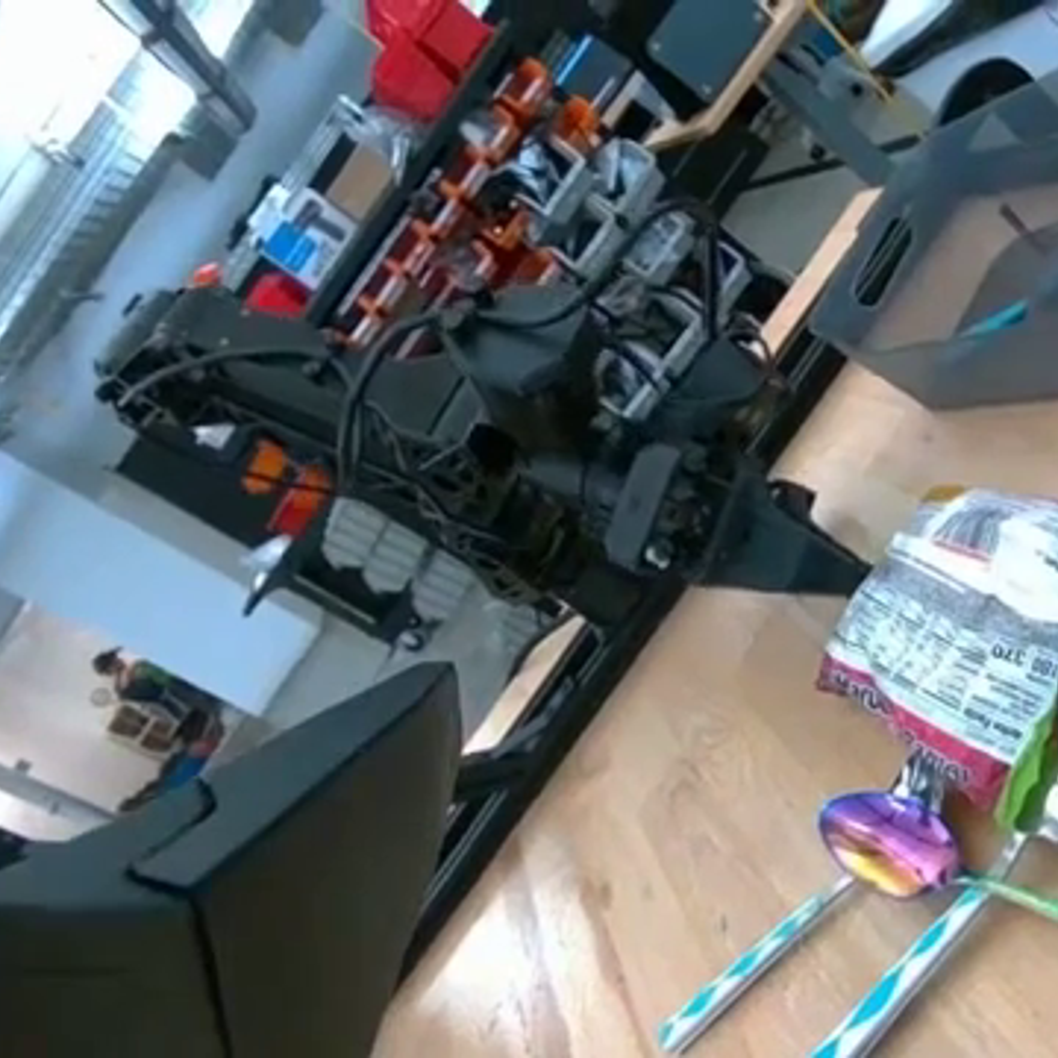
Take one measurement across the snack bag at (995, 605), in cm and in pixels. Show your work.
Real size: about 10.7 cm
Endpoints: (922, 751), (1049, 499)
Apparent size = sqrt((1049 - 922)^2 + (751 - 499)^2) = 282 px
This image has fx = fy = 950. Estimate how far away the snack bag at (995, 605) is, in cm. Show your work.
Distance from the camera = focal length * real size / apparent size = 950 * 10.7 / 282 = 36.0 cm
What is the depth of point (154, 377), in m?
0.549
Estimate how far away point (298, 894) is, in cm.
7.0
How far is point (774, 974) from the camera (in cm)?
38.6
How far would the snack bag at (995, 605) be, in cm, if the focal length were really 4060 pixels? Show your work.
Distance from the camera = focal length * real size / apparent size = 4060 * 10.7 / 282 = 154.0 cm
